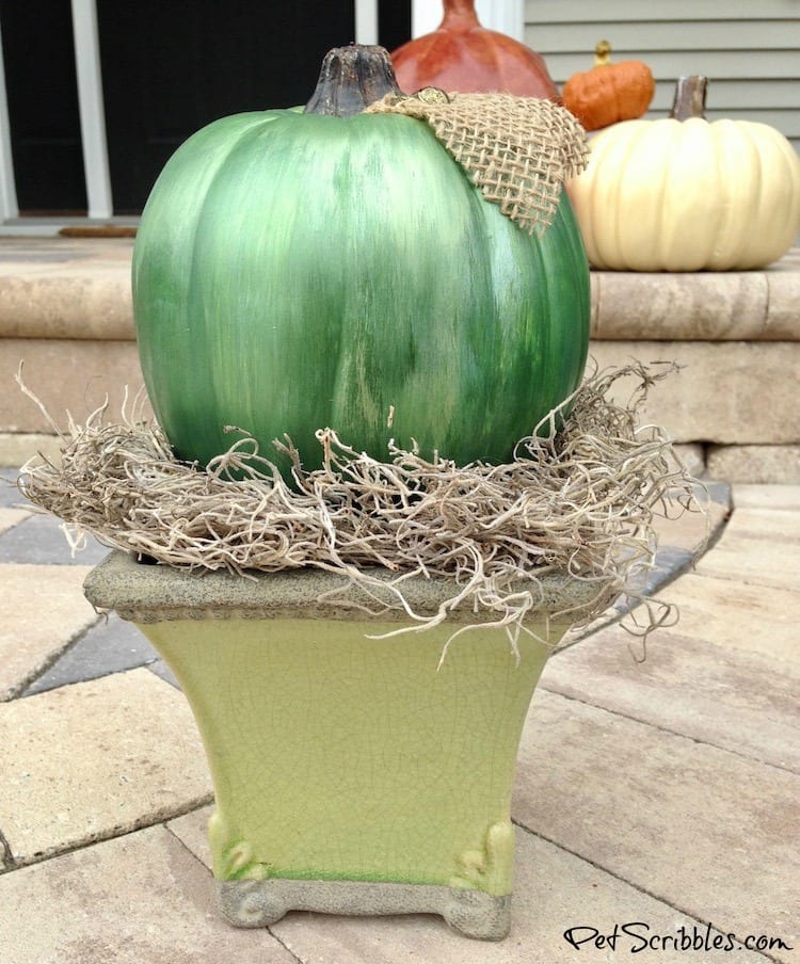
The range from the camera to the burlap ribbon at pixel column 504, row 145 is 71 centimetres.
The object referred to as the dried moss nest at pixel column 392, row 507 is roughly 31 centimetres long.
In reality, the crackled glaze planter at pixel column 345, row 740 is 25 centimetres wide.
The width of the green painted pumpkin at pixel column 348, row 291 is 21 centimetres.
